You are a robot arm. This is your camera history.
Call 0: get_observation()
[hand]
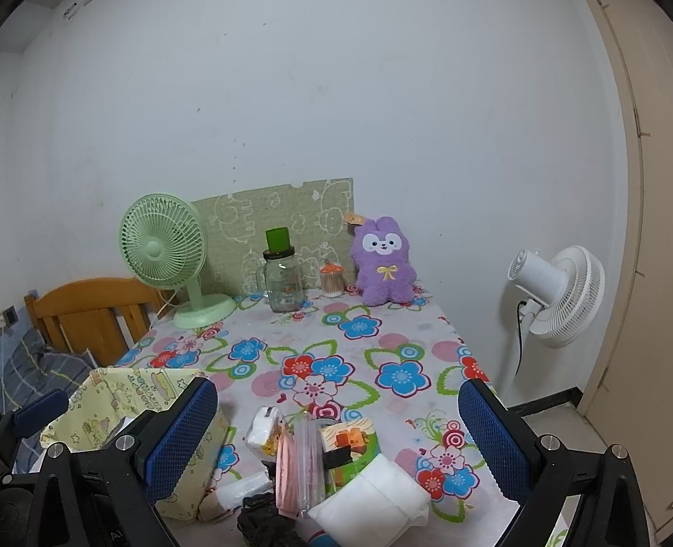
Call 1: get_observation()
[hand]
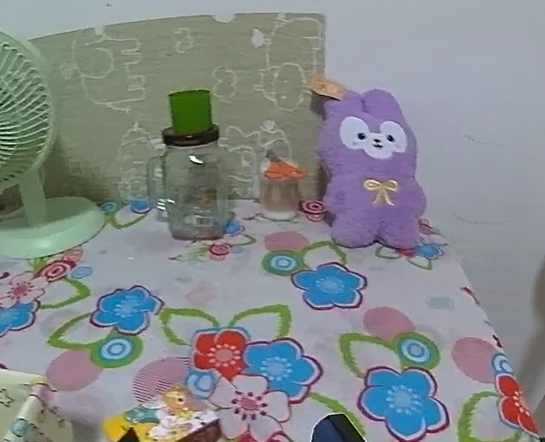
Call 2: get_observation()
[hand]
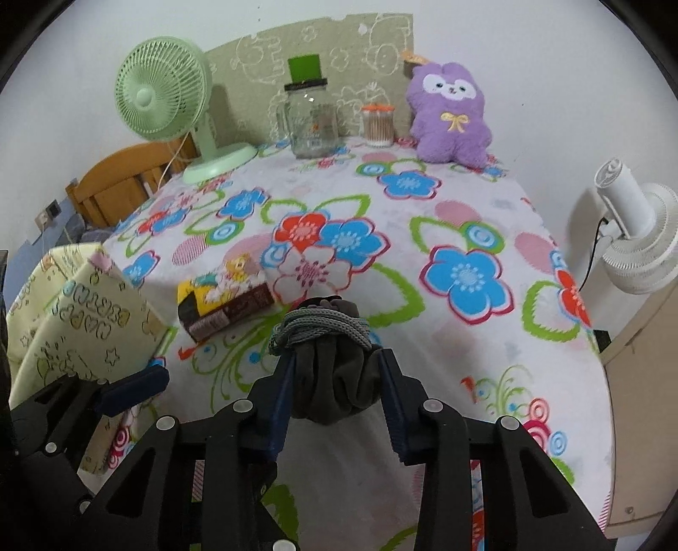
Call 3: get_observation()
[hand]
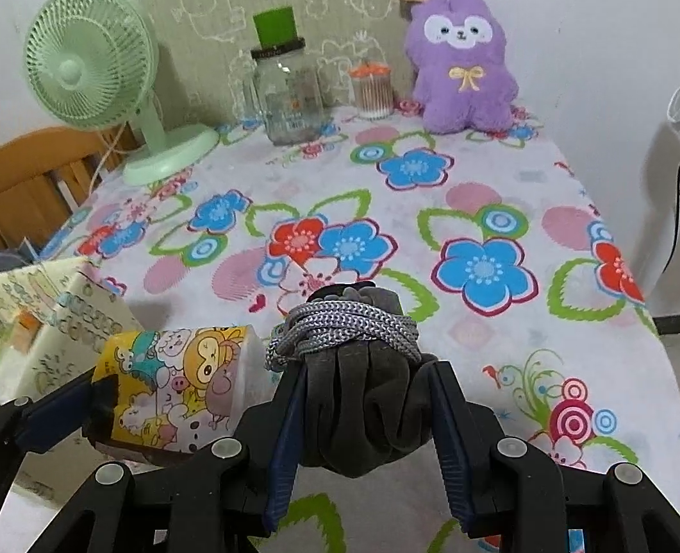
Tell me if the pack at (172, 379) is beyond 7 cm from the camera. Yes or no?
yes
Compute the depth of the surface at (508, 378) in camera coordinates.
21.9 cm
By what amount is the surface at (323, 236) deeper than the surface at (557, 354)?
13.2 cm
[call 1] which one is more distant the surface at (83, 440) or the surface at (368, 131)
the surface at (368, 131)
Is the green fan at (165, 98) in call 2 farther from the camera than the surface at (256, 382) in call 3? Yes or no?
yes
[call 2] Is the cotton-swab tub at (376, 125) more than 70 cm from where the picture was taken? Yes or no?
no
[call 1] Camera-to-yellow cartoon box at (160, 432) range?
28.0 cm
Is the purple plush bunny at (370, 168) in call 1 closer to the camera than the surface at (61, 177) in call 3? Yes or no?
yes
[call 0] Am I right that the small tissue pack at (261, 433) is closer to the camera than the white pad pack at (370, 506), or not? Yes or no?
no
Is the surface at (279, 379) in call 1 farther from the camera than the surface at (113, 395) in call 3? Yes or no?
yes
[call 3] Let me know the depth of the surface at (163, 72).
59.3 cm
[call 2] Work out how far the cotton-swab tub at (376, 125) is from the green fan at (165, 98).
37.1 cm
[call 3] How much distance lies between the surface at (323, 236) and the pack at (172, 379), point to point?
24.0 cm
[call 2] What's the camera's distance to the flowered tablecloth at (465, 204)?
26.8 cm
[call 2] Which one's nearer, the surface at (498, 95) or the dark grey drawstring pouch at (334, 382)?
the dark grey drawstring pouch at (334, 382)
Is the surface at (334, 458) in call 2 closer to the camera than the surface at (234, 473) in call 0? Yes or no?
yes
